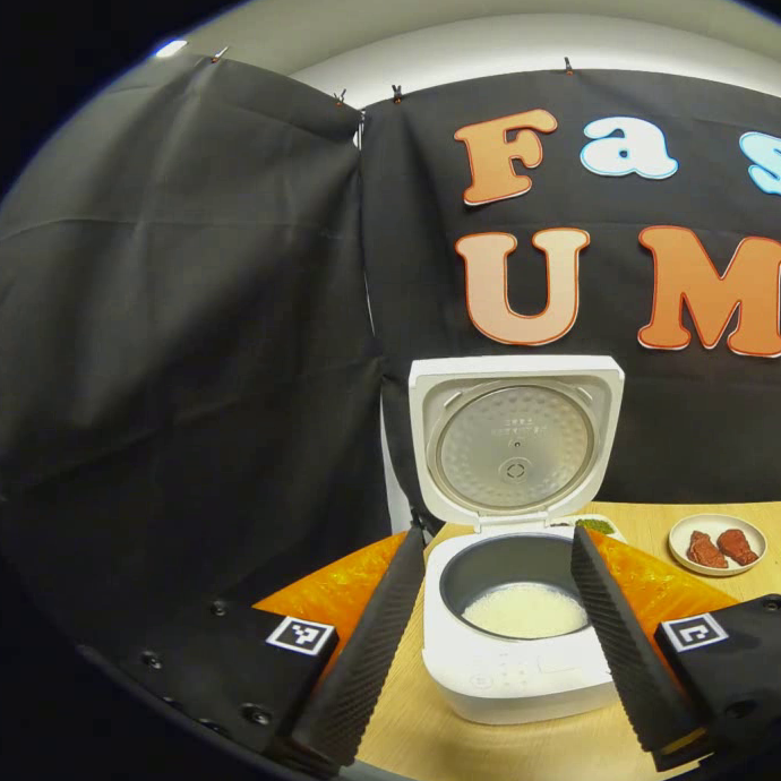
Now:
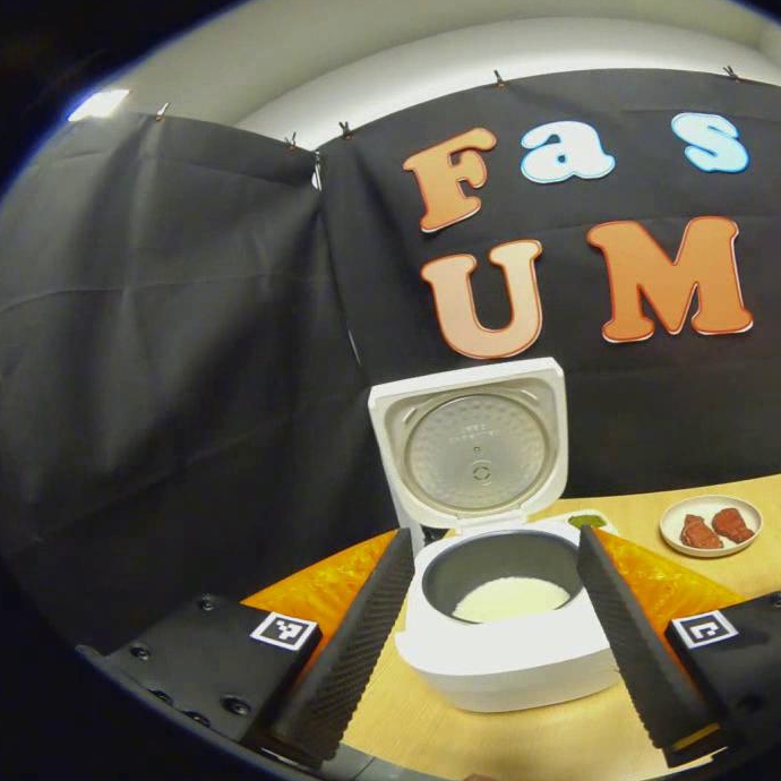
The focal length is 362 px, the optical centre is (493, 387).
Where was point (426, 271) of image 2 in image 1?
[461, 244]
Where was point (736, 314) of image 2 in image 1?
[771, 338]
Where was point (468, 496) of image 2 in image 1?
[495, 493]
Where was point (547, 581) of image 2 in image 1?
[563, 589]
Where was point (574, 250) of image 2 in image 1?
[622, 247]
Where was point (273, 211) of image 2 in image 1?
[309, 162]
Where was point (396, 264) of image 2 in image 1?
[430, 233]
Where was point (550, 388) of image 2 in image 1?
[608, 390]
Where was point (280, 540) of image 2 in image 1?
[264, 513]
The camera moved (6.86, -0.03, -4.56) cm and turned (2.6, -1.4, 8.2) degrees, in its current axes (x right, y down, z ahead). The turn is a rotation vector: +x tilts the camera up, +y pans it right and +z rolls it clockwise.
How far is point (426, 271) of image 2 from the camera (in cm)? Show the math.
In image 1: (461, 244)
Lens distortion: too large to triangulate
Estimated depth ~ 94.4 cm
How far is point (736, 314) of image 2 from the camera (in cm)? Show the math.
In image 1: (771, 338)
Lens distortion: too large to triangulate
Estimated depth ~ 67.9 cm
